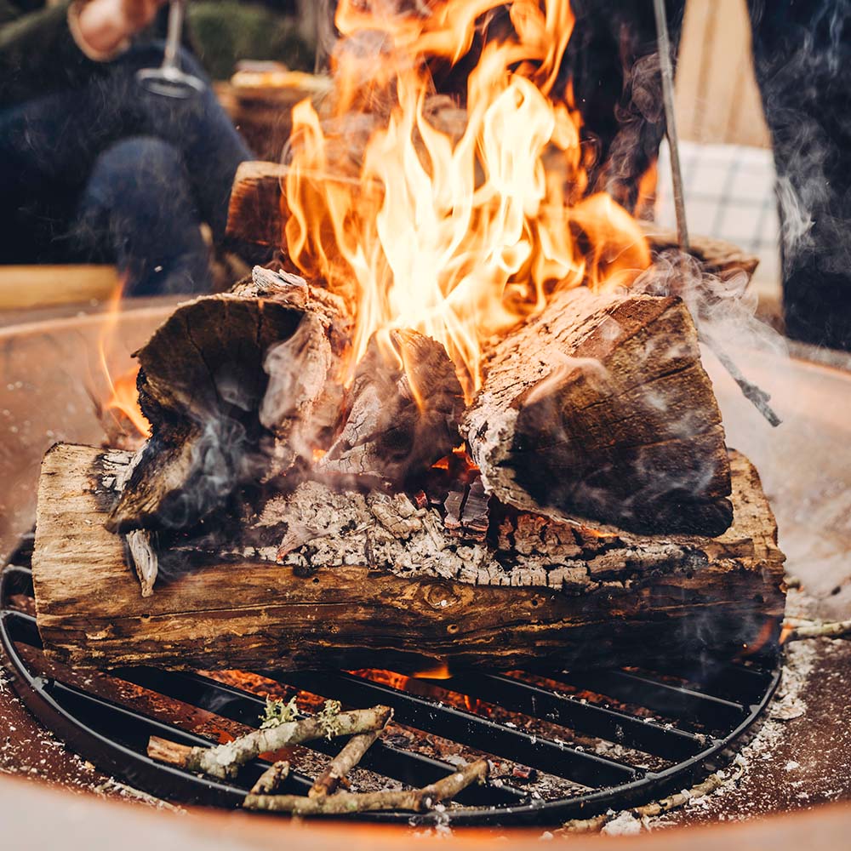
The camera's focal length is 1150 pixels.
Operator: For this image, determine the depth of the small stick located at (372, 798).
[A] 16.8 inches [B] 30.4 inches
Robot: A
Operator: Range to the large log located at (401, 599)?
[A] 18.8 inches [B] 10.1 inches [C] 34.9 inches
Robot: A
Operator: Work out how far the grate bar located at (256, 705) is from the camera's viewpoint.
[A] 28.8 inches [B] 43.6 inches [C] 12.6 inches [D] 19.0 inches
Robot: D
